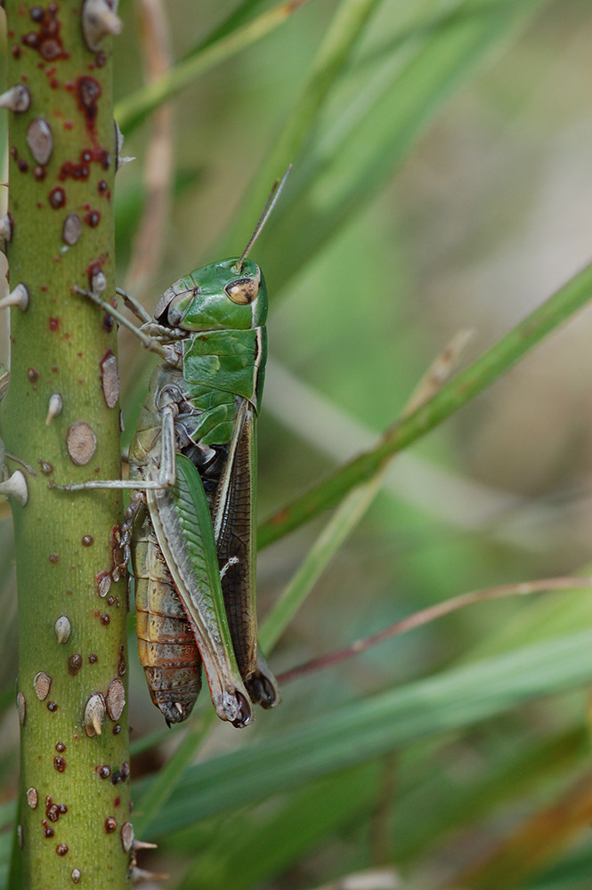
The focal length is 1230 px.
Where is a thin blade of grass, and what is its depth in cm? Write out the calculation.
Location: (350, 510)
Opposite edges: (262, 646), (465, 331)
Apparent span = √((465 - 262)² + (646 - 331)²) = 375 px
Actual span ≈ 1.7 cm
Distance = focal length · actual span / apparent span = 1230 · 1.7 / 375 = 5.6 cm
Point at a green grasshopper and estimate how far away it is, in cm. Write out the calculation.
Location: (198, 489)
Opposite edges: (180, 720), (287, 173)
Apparent span = √((287 - 180)² + (720 - 173)²) = 557 px
Actual span ≈ 2.4 cm
Distance = focal length · actual span / apparent span = 1230 · 2.4 / 557 = 5.3 cm
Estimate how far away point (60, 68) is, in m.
0.038
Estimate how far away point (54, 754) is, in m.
0.041
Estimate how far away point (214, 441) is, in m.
0.056
